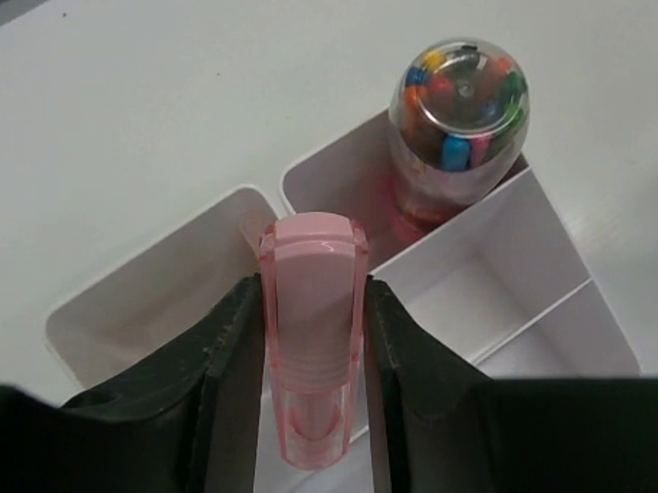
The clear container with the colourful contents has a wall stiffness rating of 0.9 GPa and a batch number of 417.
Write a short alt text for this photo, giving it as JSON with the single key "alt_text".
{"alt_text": "A dark gripper holds a pink, partly see-through object above white storage trays, near a clear container with colourful pieces inside."}
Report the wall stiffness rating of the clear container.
The clear container's wall stiffness rating is 0.9 GPa.
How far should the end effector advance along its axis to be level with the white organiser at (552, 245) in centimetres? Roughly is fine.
7 cm
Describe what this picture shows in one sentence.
A black gripper holds a pink object over white compartmented trays on a pale surface, with a clear container of multicoloured pieces standing in one compartment.
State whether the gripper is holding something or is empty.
The gripper is holding something between its jaws.
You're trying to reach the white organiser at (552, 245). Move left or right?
Right
